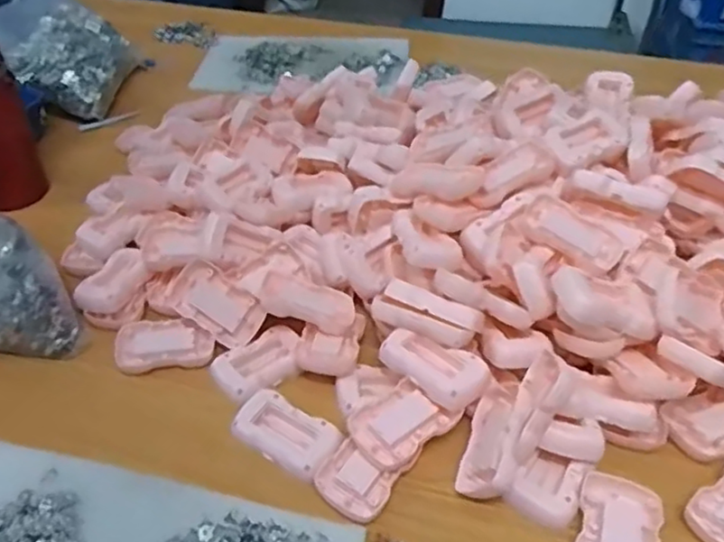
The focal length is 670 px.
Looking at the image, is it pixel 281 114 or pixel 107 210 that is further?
pixel 281 114

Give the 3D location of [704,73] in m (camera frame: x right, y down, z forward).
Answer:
(0.658, -0.383, 1.345)

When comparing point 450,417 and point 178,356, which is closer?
point 450,417

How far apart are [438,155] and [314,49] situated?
56.1 centimetres

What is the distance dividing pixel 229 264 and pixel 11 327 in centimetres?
21.5

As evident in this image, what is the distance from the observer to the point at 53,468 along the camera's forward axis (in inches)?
20.31

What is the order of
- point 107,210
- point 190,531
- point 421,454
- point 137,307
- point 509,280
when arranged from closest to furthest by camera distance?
point 190,531, point 421,454, point 509,280, point 137,307, point 107,210

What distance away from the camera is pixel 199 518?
47.9cm

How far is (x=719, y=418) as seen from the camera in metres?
0.583

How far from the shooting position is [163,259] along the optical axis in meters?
0.668

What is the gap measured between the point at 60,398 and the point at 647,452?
0.498m

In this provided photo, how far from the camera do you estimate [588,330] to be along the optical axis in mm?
549

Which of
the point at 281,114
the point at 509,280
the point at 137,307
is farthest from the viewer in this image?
the point at 281,114

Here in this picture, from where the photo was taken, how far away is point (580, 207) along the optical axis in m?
0.672

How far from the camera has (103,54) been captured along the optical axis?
1016 mm

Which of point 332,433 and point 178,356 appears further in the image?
point 178,356

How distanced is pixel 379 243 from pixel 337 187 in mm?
106

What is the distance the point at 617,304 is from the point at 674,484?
143 millimetres

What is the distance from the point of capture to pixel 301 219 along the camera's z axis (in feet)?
2.456

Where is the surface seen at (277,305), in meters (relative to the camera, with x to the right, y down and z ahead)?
(-0.078, 0.031, 0.609)

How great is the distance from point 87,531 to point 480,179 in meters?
0.479

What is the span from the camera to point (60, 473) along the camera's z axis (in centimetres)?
51.5

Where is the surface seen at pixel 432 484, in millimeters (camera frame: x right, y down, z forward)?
(54, 165, 527)
